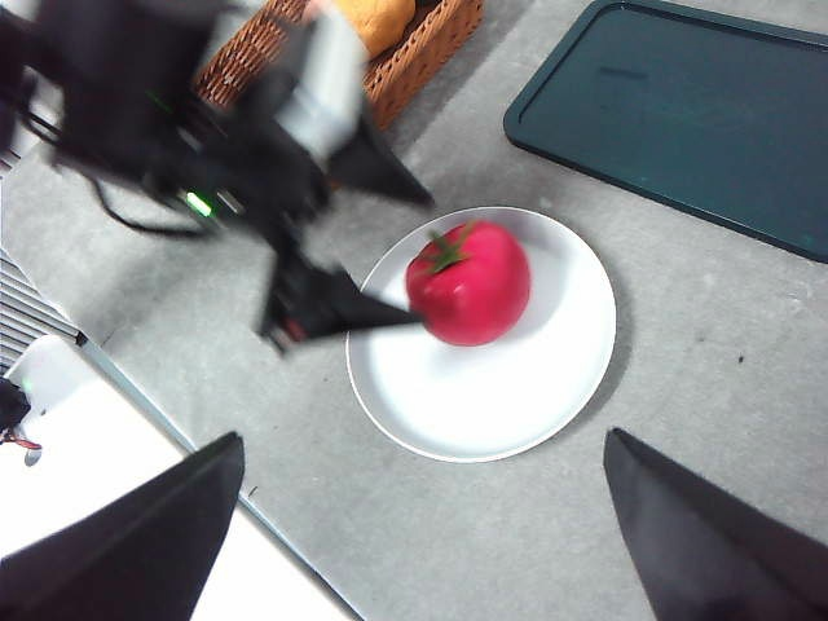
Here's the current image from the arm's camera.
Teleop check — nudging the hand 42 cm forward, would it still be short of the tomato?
No

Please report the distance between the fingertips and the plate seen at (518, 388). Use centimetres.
26.1

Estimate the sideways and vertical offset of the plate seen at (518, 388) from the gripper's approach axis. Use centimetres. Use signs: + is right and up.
(6.0, -11.2)

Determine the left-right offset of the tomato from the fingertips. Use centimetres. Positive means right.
2.6

